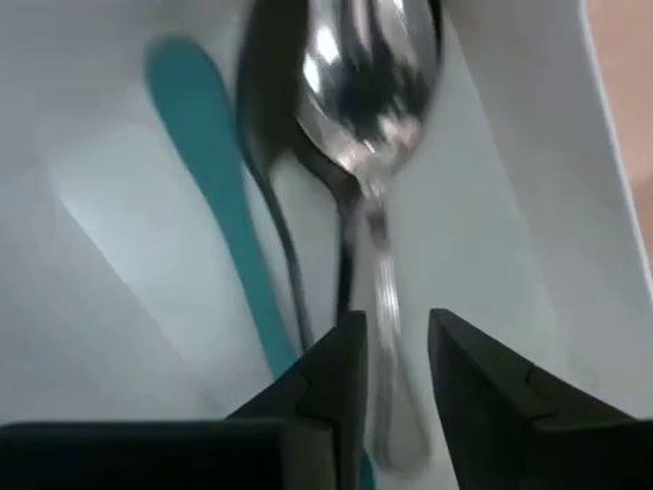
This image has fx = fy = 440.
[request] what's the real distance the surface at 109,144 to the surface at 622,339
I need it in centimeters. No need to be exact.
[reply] It comes to 19 centimeters.
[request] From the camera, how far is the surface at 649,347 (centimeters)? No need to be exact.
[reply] Around 16 centimeters.
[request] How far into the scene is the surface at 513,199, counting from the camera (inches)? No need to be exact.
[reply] Its depth is about 5 inches.
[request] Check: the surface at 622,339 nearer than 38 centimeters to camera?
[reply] yes
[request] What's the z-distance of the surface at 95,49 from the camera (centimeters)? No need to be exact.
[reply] Depth: 12 centimeters.
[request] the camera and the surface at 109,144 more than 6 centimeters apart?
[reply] yes
